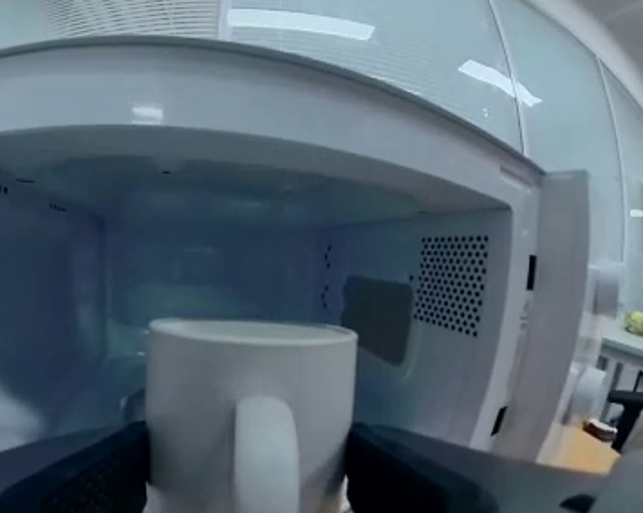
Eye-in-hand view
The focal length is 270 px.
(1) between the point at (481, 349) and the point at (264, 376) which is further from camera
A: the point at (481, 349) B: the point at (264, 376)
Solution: A
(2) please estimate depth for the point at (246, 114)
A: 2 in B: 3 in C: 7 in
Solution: B
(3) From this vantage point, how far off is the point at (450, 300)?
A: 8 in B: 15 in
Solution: A
